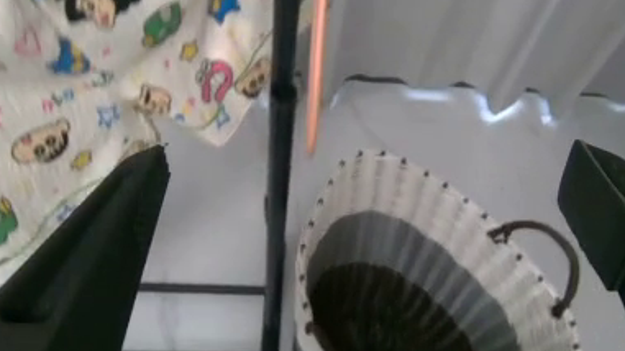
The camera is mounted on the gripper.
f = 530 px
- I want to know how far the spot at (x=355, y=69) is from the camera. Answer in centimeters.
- 139.7cm
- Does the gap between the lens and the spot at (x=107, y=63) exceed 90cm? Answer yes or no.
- no
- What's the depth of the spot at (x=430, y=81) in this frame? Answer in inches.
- 56.4in
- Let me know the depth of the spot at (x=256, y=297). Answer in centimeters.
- 111.9cm
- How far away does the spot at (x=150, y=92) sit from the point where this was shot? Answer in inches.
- 20.2in
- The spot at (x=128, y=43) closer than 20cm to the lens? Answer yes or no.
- no
